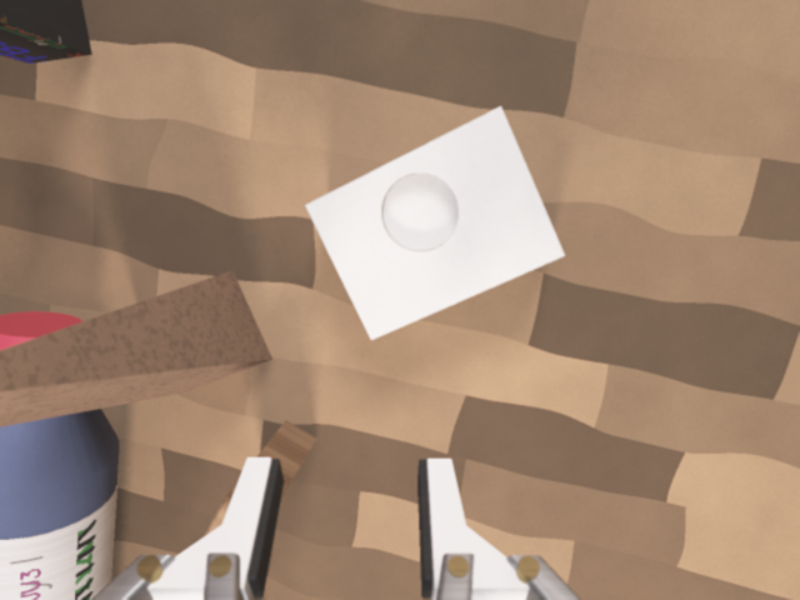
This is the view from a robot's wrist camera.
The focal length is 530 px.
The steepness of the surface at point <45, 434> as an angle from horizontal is 54 degrees.
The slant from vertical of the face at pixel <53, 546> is 37 degrees.
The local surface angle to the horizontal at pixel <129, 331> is 90 degrees.
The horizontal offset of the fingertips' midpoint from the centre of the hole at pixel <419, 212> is 66 millimetres.
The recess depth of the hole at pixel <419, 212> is 5 millimetres.
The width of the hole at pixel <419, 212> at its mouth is 25 millimetres.
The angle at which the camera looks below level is 76 degrees.
